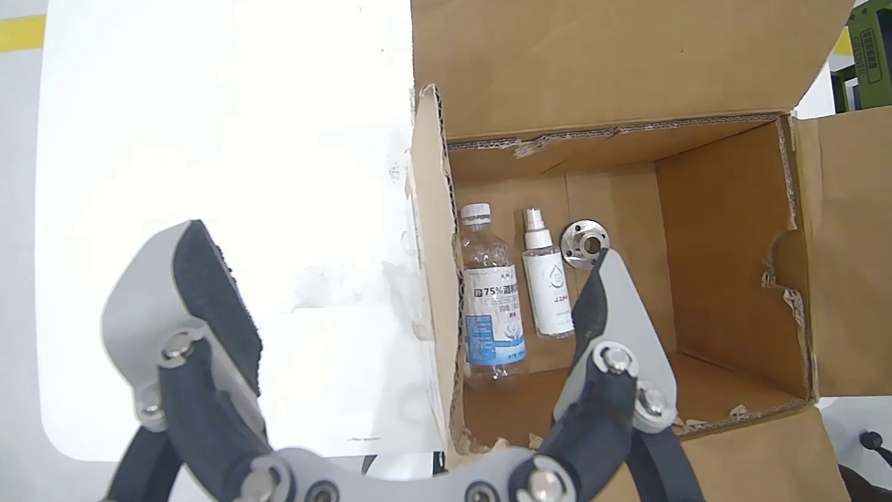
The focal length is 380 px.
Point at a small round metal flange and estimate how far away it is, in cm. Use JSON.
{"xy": [582, 237], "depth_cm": 41.1}
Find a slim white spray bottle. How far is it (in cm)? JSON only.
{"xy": [549, 288], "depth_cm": 39.6}
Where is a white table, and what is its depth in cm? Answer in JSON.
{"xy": [229, 89], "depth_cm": 41.5}
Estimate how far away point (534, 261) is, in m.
0.402
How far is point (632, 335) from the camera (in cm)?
9.0
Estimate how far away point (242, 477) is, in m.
0.062
